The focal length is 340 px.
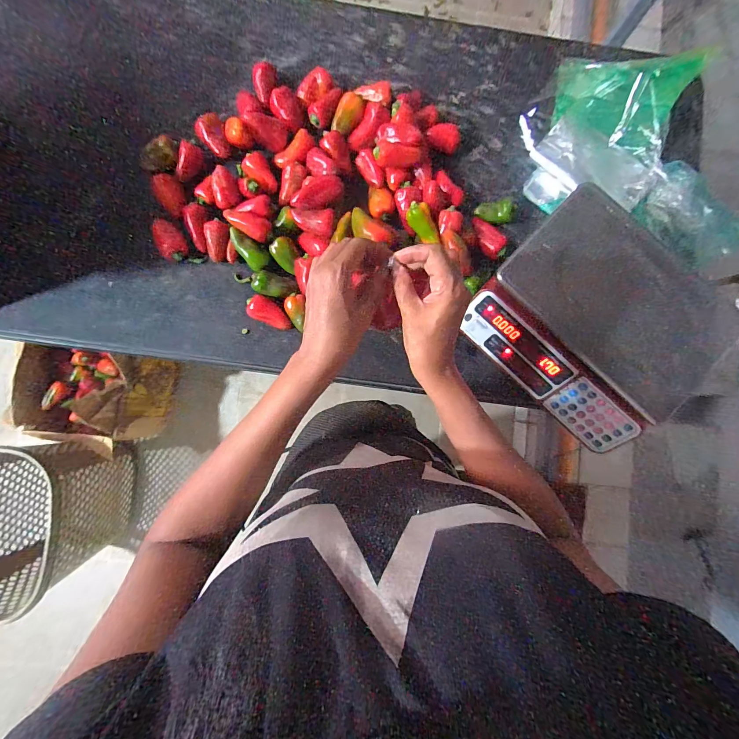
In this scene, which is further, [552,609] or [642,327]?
[642,327]

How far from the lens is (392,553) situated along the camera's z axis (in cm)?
21.7

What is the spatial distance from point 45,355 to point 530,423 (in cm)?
163.2

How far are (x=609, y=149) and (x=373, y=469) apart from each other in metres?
0.730

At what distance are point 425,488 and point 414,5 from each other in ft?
6.681

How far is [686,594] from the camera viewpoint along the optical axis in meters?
0.682

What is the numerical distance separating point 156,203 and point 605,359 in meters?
0.815

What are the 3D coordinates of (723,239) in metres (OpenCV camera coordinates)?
(0.645, -0.237, 0.620)

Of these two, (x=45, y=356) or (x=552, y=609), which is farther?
(x=45, y=356)

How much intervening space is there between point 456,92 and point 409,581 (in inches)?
33.06

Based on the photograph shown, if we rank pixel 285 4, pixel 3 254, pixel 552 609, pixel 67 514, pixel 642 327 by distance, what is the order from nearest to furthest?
pixel 552 609 → pixel 642 327 → pixel 3 254 → pixel 285 4 → pixel 67 514

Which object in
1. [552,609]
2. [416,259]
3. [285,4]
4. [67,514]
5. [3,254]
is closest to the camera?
[552,609]

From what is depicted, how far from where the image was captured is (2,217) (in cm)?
59.4

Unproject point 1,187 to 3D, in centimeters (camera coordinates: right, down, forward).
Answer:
(-63.2, -31.3, 58.5)

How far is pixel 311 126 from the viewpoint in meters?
0.647

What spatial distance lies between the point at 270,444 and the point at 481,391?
472 mm

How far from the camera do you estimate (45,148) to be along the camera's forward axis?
61.1cm

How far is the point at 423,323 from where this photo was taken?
32.7 cm

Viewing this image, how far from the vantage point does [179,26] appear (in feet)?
2.124

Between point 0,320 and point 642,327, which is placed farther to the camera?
point 0,320

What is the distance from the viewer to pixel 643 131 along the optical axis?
1.929 feet

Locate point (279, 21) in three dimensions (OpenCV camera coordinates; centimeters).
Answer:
(-17.8, -68.8, 67.2)

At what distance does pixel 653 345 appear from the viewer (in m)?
0.530
